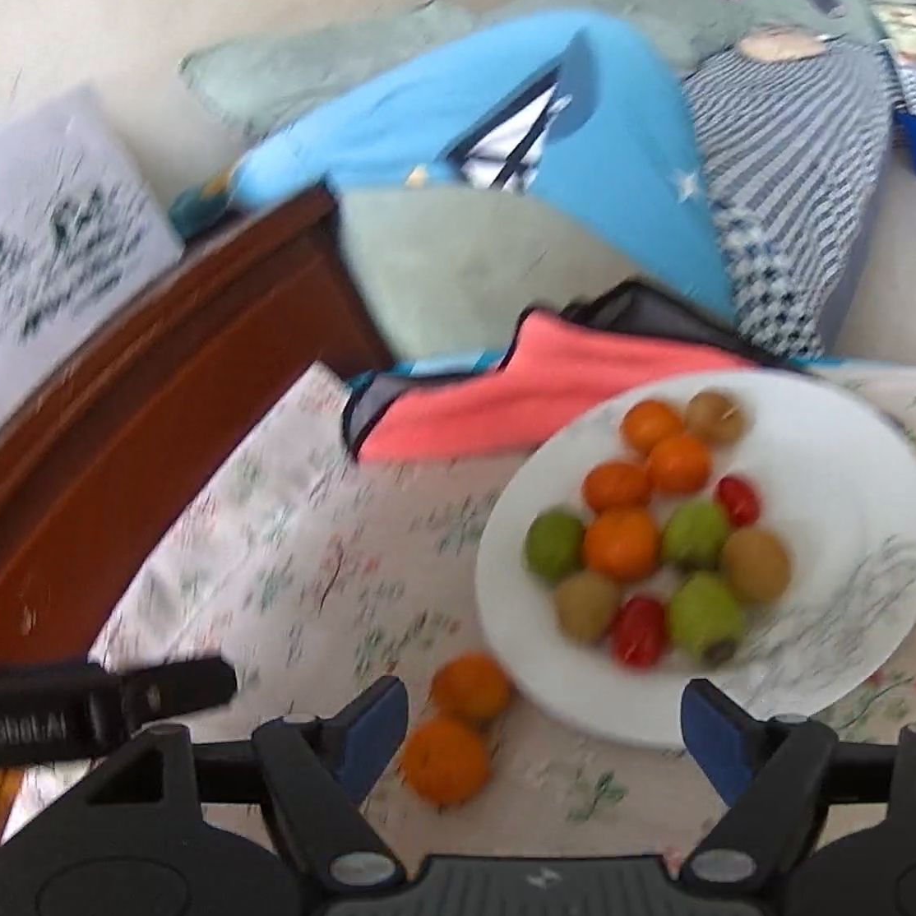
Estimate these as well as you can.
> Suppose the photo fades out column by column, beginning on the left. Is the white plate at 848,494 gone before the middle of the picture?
no
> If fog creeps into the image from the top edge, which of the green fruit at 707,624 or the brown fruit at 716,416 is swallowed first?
the brown fruit
